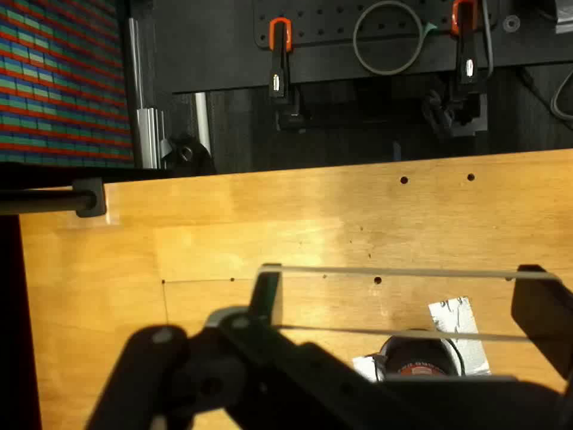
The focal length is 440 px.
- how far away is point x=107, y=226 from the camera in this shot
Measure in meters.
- 0.646 m
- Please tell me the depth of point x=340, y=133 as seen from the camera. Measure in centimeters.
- 130.5 cm
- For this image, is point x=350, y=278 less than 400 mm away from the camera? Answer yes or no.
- no
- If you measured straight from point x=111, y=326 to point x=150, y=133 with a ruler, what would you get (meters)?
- 0.892 m
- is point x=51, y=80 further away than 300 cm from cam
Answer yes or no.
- no
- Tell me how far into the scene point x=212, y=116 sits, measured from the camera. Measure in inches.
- 55.4 in
